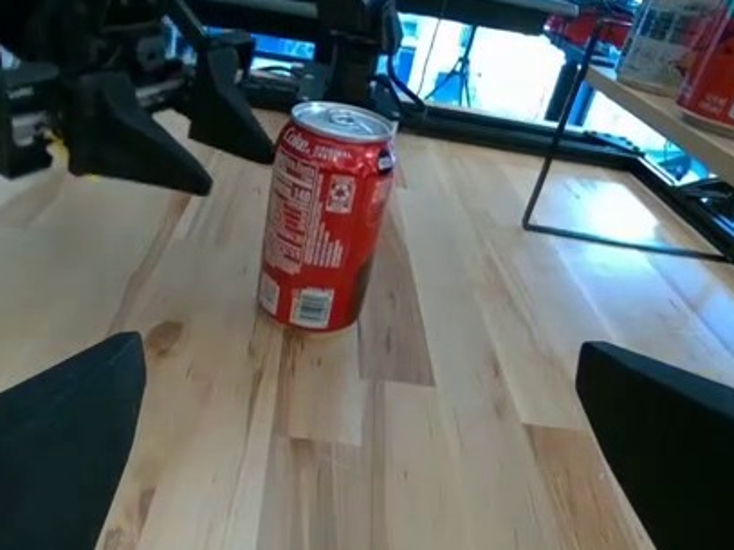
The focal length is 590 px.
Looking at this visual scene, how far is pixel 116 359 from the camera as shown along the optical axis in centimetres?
9.0

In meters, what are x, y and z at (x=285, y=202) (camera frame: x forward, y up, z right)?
(0.308, 0.038, -0.044)

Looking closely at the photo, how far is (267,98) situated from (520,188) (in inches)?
12.33

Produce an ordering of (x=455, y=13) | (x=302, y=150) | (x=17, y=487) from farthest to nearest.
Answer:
(x=455, y=13) → (x=302, y=150) → (x=17, y=487)

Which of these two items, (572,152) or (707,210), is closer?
(707,210)

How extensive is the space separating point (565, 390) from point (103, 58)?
32.0 centimetres

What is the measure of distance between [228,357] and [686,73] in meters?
0.341

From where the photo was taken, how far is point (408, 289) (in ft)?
1.366

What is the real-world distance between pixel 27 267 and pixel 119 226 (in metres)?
0.077

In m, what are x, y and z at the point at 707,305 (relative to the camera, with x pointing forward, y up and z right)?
(0.491, -0.024, 0.272)

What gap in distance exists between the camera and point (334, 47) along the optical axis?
26.77 inches

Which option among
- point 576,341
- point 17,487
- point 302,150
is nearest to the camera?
point 17,487

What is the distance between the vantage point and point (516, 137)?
2.436 feet

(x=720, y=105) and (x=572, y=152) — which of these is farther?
(x=572, y=152)

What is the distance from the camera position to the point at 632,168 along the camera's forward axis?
761mm

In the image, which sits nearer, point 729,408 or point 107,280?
point 729,408

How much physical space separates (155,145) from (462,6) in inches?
35.93

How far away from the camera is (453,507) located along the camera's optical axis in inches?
10.51

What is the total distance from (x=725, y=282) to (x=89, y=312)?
0.519m

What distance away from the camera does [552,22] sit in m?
1.094

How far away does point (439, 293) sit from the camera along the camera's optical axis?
0.421 meters

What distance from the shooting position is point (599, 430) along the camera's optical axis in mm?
105

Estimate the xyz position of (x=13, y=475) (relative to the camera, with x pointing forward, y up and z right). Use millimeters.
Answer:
(64, -23, -41)
